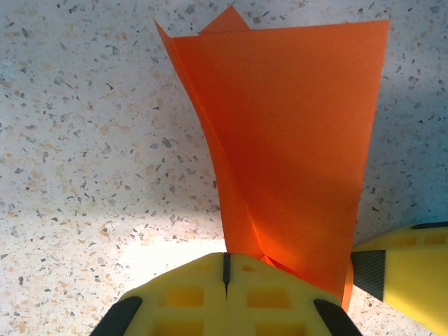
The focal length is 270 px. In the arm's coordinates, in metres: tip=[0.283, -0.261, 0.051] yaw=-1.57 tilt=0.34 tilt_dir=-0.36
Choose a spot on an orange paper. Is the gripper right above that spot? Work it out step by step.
Orange paper: pixel (283, 98)
Where the gripper would land: (217, 224)
Error right in the image ≈ 0.024 m
Error up in the image ≈ 0.059 m
Image right, in the arm's axes = (cos(yaw), sin(yaw)) = (cos(-1.57), sin(-1.57)) = (0.001, -1.000)
Image up, in the arm's axes = (-sin(yaw), cos(yaw)) = (1.000, 0.001)
Move = error right · image right + error up · image up = 0.024 · (0.001, -1.000) + 0.059 · (1.000, 0.001) = (0.059, -0.024) m
Goal = tip + move = (0.283, -0.261) + (0.059, -0.024) = (0.342, -0.285) m
Length of the move = √(0.059² + (-0.024)²) = 0.064 m
Lined up (within 0.02 m)? 0.064 ≥ 0.02, so no
